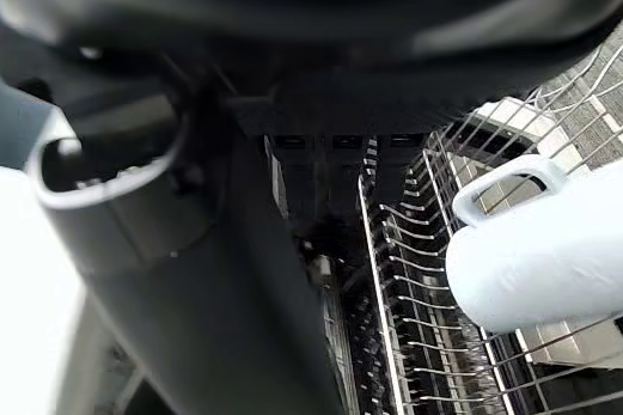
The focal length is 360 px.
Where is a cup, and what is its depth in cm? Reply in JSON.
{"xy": [609, 243], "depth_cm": 15.8}
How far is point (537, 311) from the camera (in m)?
0.189
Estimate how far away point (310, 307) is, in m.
0.076
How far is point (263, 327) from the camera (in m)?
0.062
